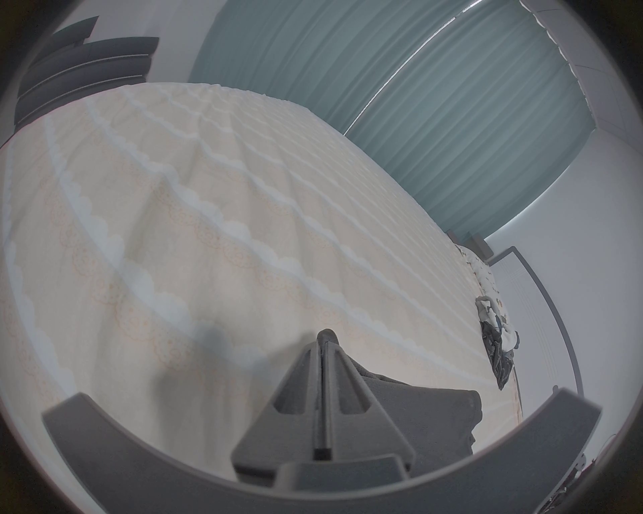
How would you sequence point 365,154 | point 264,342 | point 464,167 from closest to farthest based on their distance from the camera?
point 264,342, point 365,154, point 464,167

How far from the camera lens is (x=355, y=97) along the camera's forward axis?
971 mm

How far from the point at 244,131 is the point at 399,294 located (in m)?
0.361

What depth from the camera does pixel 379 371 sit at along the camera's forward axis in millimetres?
137

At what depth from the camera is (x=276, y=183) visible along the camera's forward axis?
20.3 cm

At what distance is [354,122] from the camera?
1101 mm

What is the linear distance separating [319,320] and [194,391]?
3.83 inches

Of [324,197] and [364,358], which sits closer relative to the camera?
[364,358]

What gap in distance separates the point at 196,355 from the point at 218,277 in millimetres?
50

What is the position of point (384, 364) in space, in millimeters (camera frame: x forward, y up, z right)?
(145, -104, 61)

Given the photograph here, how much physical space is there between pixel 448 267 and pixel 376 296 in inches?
21.65

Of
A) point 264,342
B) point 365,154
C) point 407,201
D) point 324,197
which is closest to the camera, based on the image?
point 264,342

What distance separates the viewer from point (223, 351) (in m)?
0.084

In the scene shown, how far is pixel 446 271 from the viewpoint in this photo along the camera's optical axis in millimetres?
509

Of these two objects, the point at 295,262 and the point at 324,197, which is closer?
the point at 295,262

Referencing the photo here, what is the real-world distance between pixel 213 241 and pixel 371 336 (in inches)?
6.35

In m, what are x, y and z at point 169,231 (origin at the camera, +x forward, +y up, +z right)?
(0.097, 0.018, -0.106)

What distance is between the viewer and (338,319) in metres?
0.145

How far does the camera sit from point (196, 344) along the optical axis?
0.252 ft

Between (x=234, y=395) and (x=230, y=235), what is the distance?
0.109 metres

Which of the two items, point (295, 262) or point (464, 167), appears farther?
point (464, 167)

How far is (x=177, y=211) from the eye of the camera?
108 millimetres

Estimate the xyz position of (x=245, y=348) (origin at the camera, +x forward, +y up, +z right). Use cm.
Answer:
(9.2, -5.5, -4.5)
